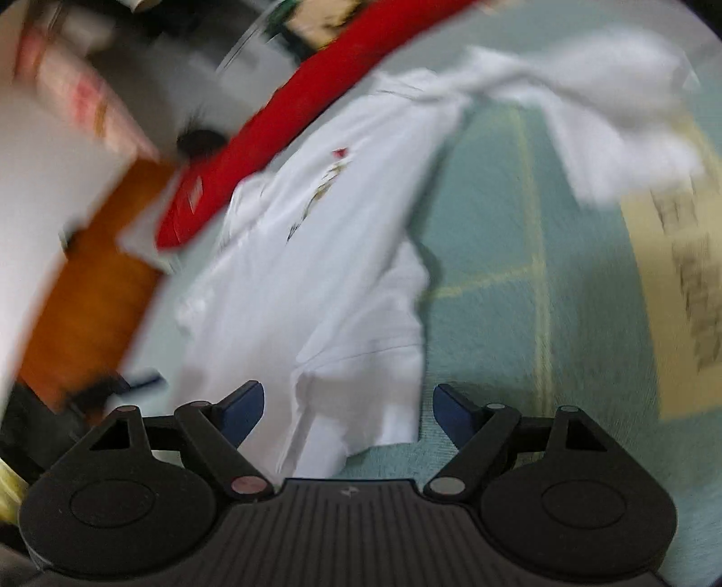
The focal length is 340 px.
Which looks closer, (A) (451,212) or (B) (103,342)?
(A) (451,212)

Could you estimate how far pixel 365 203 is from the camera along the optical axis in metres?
0.282

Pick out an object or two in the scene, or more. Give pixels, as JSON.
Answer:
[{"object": "beige printed sheet", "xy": [676, 280]}]

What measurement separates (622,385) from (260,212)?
19.71 inches

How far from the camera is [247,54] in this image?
1.902m

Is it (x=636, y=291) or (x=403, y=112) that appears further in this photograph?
(x=403, y=112)

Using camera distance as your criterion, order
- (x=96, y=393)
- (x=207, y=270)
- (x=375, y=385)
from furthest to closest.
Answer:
(x=207, y=270) > (x=96, y=393) > (x=375, y=385)

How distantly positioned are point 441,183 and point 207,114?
2490mm

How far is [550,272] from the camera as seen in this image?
5.45 inches

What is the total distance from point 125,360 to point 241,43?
230.3 cm

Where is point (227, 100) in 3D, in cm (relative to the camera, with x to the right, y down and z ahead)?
(-98.7, -165.6, 214.5)

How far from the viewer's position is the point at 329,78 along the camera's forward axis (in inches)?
24.41

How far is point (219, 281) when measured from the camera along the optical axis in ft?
1.607

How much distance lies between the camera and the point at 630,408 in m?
0.089

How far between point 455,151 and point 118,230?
1702 millimetres

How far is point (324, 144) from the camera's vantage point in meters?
0.372

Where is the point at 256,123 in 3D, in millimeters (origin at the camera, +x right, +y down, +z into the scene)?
(-268, -519, 807)

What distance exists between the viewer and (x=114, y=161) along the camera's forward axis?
4.716 ft
